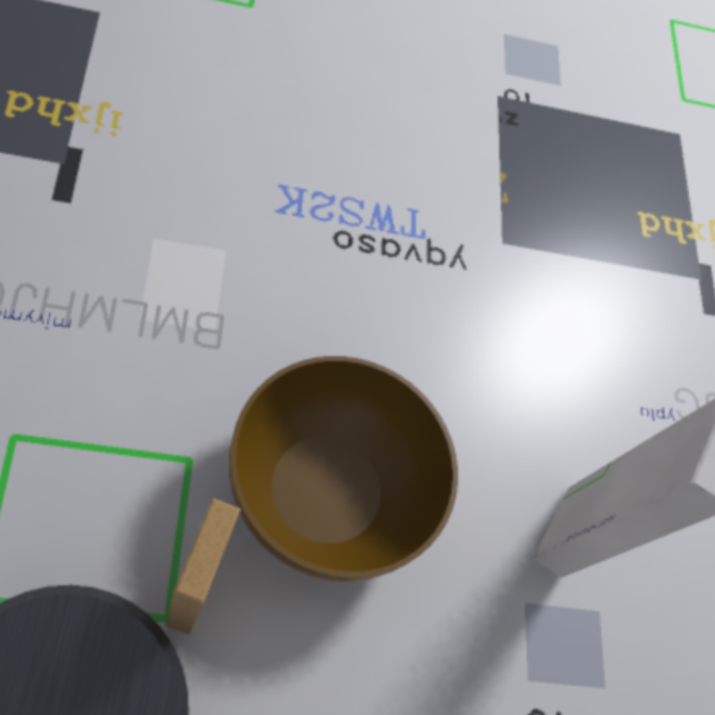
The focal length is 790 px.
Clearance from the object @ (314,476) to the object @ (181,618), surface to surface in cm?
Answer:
1 centimetre.
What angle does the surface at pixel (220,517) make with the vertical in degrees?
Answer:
90 deg.
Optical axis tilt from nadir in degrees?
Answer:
31 deg.
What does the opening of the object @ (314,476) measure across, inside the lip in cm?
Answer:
9 centimetres.
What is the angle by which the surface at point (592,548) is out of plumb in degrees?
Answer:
0 deg.
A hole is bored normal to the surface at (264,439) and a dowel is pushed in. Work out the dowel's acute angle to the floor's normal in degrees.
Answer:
46 deg.
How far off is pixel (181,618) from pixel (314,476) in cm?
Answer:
9 centimetres.
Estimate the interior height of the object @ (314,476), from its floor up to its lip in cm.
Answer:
4 centimetres.
